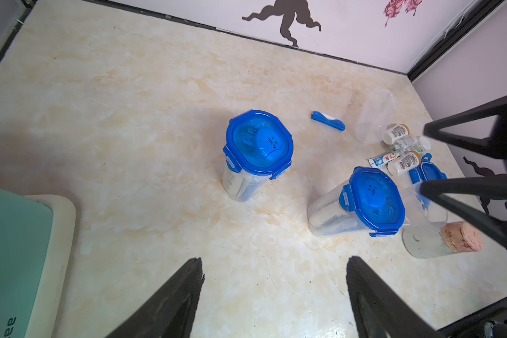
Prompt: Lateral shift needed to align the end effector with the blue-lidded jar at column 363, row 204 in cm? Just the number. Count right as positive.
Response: +11.4

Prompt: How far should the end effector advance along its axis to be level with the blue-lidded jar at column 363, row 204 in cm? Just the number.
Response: 12.7

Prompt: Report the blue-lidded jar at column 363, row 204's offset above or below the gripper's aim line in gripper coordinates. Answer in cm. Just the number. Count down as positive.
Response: +6.4

